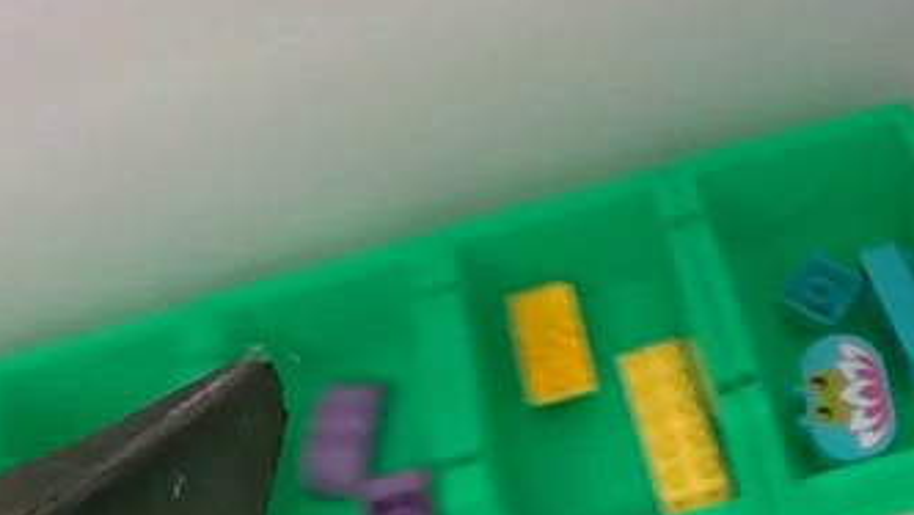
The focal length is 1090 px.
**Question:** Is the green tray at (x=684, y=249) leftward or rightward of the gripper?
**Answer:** It's right for the green tray at (x=684, y=249).

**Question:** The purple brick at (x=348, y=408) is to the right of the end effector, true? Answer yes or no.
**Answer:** No

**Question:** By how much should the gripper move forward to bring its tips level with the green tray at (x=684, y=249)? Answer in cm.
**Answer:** The green tray at (x=684, y=249) is 23 cm ahead.

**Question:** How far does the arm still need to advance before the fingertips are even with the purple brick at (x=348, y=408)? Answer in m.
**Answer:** That'd be 0.21 m.

